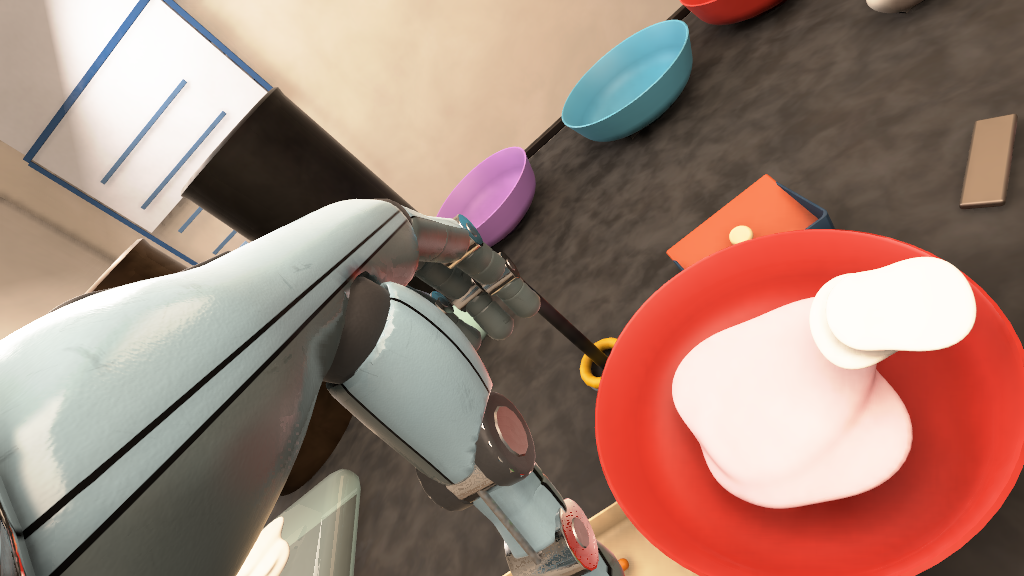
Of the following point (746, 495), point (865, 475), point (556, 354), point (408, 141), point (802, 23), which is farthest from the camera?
point (408, 141)

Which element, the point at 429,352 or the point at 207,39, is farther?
the point at 207,39

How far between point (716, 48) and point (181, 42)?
6.656 ft

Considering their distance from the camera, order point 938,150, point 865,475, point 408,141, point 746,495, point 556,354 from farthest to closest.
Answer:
point 408,141 → point 556,354 → point 938,150 → point 746,495 → point 865,475

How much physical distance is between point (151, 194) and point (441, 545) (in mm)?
2317

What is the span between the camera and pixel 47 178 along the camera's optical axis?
7.079 feet

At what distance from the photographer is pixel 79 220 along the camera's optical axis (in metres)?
2.276

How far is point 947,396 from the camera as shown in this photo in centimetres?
35.2

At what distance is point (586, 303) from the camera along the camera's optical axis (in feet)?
2.355

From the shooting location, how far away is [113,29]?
1861 mm

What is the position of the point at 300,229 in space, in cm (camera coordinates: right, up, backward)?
(-4.7, 1.3, -10.8)

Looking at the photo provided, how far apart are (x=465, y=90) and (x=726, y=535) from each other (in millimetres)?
2224

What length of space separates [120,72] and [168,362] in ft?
8.390

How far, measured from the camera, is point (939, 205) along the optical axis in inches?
18.20

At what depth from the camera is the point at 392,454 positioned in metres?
0.820

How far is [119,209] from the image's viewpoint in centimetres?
221.5

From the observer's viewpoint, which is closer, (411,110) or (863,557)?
(863,557)

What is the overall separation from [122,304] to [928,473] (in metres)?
0.452

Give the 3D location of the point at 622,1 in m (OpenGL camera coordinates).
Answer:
(0.495, 1.283, -2.193)

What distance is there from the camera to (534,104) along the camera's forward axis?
236.7 cm

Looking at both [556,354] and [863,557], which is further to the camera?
[556,354]

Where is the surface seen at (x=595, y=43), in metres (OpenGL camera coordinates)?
(0.387, 1.132, -2.268)

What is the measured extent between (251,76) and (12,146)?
99.3cm
